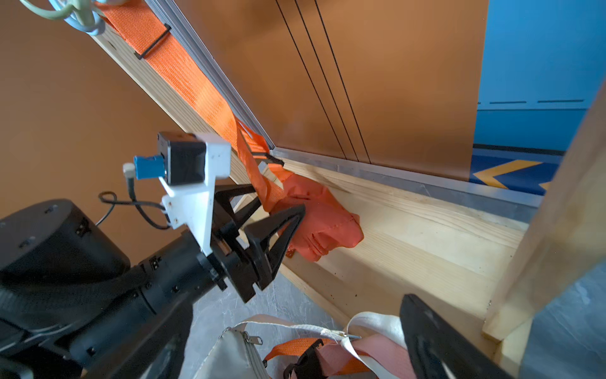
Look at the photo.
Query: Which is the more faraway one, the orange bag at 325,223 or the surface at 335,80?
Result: the surface at 335,80
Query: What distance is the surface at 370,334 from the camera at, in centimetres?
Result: 27.4 cm
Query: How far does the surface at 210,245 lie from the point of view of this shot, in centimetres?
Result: 18.3 cm
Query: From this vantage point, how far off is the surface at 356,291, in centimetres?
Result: 37.0 cm
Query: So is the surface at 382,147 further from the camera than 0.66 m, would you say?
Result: nope
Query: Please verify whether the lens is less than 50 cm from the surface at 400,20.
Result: yep
